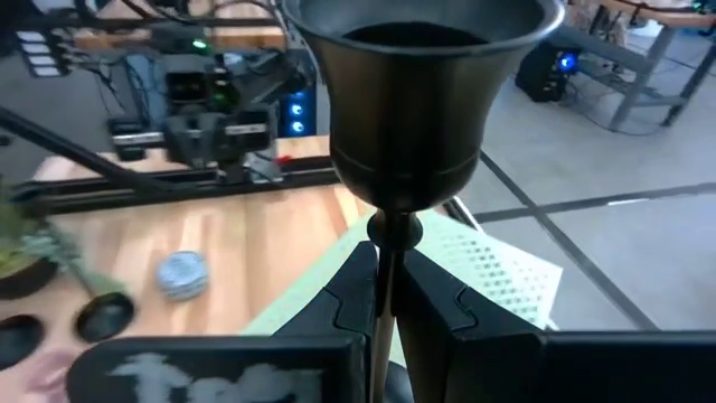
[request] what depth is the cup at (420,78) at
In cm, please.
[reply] About 6.1 cm from the camera.
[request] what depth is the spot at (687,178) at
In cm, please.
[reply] About 239.1 cm from the camera.
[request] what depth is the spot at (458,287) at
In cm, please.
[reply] About 7.7 cm from the camera.
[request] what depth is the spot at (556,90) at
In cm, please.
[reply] About 319.7 cm from the camera.
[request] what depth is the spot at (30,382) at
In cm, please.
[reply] About 39.4 cm from the camera.
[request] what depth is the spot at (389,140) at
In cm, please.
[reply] About 7.0 cm from the camera.
